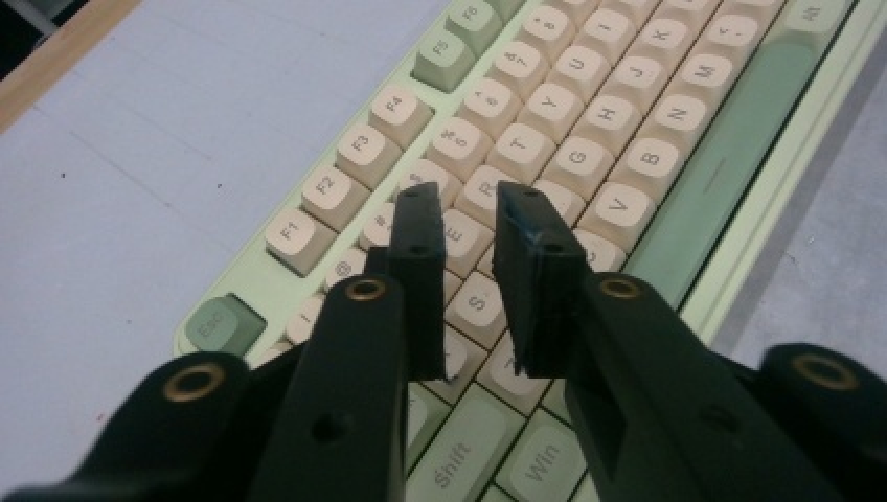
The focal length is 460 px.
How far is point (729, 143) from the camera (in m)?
0.135
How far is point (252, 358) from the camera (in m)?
0.142
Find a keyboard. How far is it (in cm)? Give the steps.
Position in the image: (647, 107)
Edges: (390, 78), (722, 316)
Apparent span = √((722 − 390)² + (316 − 78)²) = 408 px
True span ≈ 13.8 cm
Distance = focal length × true span ÷ apparent span = 460 × 13.8 ÷ 408 = 15.6 cm
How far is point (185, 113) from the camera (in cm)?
24.4
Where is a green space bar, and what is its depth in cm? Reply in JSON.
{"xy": [678, 241], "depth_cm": 12.8}
